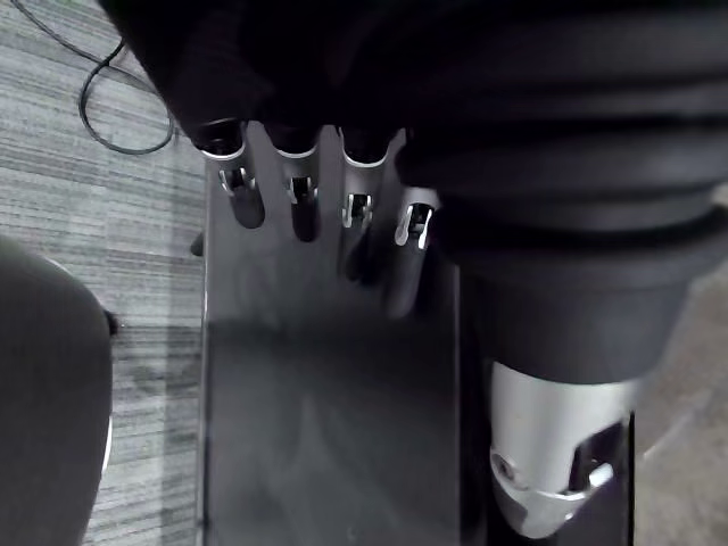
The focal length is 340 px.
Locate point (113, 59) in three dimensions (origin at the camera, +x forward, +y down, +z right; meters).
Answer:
(0.552, -0.364, -0.424)

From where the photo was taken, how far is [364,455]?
0.123 metres

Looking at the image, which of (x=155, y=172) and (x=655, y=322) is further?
(x=155, y=172)

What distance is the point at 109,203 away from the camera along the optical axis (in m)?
0.539

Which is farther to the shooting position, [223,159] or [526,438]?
[223,159]

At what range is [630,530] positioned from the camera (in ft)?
0.388

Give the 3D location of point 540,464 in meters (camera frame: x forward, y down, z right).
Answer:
(0.080, 0.044, 0.040)

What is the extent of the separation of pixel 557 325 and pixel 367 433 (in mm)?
81

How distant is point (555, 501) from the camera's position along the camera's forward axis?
82 mm

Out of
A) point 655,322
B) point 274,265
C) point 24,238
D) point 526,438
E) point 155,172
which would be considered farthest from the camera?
point 155,172

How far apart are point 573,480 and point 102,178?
2.262ft

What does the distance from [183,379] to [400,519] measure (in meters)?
0.589

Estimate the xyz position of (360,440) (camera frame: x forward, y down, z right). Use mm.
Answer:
(123, 58, -4)

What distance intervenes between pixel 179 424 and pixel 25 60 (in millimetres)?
608

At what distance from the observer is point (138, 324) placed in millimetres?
553

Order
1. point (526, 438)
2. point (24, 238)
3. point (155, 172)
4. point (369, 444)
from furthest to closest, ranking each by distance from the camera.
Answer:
point (155, 172)
point (24, 238)
point (369, 444)
point (526, 438)

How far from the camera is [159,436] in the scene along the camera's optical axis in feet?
1.848

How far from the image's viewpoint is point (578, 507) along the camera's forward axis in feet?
0.301

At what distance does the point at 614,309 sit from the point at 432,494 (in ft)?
0.261

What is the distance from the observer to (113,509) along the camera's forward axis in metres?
0.518

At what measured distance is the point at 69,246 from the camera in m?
0.508

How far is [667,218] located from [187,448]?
0.713 metres

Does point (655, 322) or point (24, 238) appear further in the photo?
point (24, 238)
